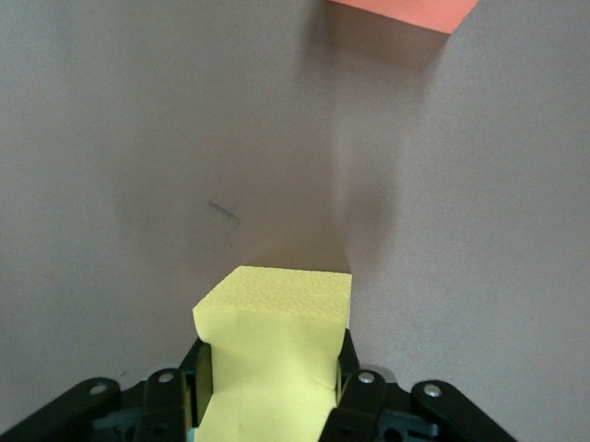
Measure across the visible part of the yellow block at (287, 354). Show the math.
True span ~ 4.7 cm
Endpoints: (212, 354), (338, 354)
Span in pixels = 338 - 212 = 126 px
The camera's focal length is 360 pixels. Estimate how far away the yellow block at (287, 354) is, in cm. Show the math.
Depth = focal length * true span / span in pixels = 360 * 4.7 / 126 = 13.4 cm
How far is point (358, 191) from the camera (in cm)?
17.8
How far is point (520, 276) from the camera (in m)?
0.174
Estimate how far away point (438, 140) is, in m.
0.169
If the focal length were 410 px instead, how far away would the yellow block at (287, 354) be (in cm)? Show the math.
Depth = focal length * true span / span in pixels = 410 * 4.7 / 126 = 15.3 cm
